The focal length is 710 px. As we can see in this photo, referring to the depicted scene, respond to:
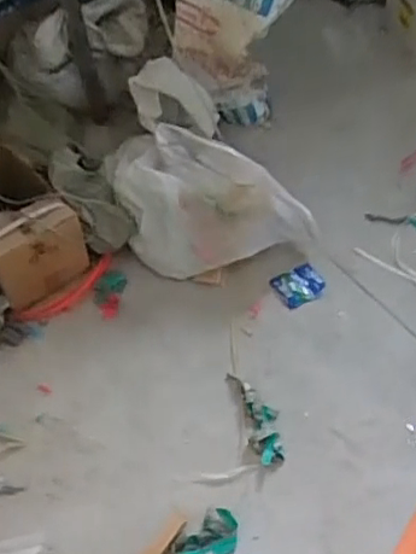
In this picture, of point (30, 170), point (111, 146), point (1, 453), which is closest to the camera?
point (1, 453)

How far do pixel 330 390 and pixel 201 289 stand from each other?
453 millimetres

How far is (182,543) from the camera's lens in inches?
57.68

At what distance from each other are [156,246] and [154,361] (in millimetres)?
320

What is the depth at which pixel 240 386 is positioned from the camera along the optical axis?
1.698 metres

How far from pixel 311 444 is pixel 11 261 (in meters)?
0.868

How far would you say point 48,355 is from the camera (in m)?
1.868

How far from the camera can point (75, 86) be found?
2.311 metres

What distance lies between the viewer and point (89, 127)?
2.329m

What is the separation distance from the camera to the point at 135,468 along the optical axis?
1616 millimetres

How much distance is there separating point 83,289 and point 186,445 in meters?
0.549

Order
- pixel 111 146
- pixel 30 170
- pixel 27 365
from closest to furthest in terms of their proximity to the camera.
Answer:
pixel 27 365
pixel 30 170
pixel 111 146

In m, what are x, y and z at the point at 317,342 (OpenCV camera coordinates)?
(0.280, 0.166, 1.785)

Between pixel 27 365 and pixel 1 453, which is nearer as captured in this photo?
pixel 1 453

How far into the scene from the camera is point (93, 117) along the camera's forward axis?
2477 millimetres

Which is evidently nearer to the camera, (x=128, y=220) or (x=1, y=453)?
(x=1, y=453)

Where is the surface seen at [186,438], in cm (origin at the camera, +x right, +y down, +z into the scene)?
(-5.1, 37.6, 162.6)

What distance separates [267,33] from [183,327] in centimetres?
86.8

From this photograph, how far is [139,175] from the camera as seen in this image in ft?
6.152

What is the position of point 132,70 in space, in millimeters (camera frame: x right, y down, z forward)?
(-233, -638, 2353)

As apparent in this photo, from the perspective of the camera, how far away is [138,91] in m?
2.082

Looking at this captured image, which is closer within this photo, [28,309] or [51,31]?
[28,309]

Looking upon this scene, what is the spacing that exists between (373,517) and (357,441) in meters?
0.193
